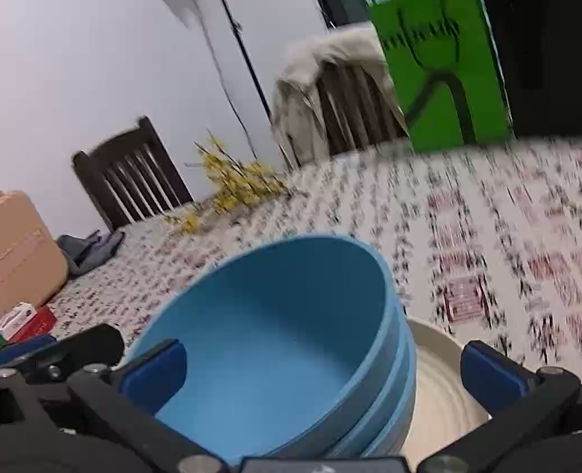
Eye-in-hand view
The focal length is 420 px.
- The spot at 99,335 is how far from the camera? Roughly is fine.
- approximately 6 in
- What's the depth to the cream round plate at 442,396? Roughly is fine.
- approximately 10 in
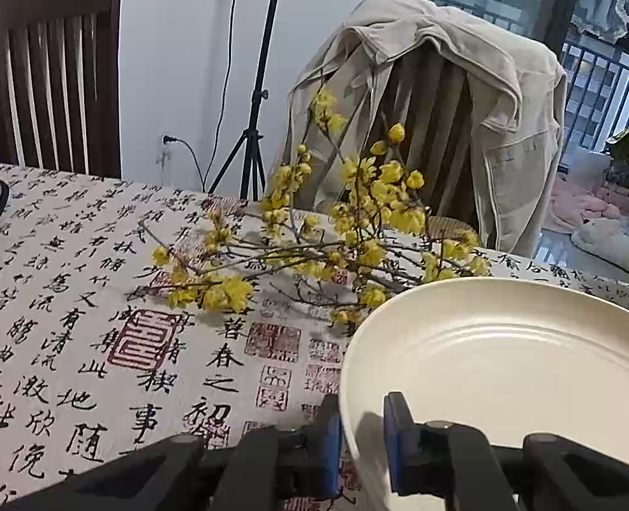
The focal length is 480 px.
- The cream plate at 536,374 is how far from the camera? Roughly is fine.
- approximately 8 in
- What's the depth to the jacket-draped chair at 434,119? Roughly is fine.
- approximately 41 in
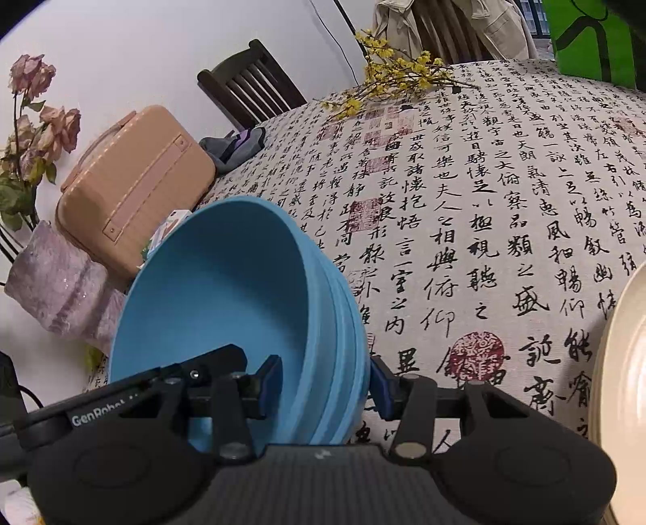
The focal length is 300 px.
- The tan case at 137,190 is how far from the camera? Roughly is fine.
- approximately 18 in
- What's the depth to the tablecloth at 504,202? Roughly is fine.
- approximately 10 in
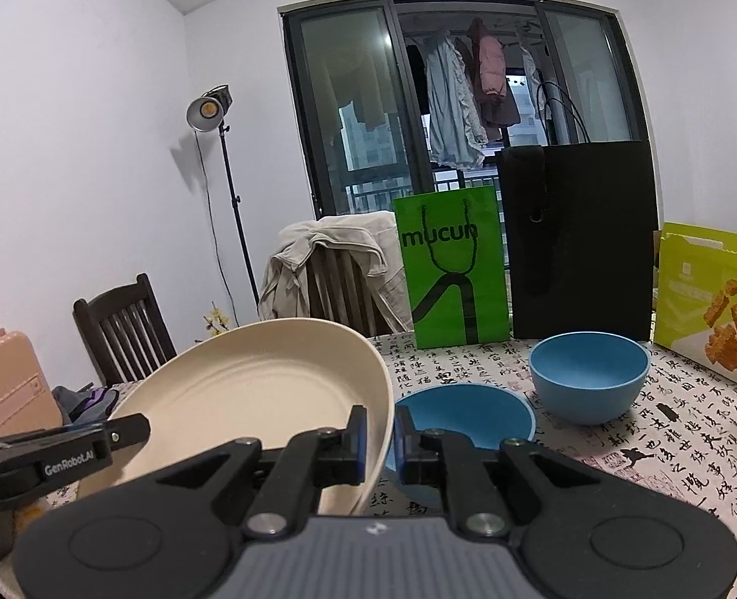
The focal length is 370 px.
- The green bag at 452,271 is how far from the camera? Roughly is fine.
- approximately 25 in
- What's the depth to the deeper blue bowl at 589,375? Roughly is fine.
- approximately 17 in
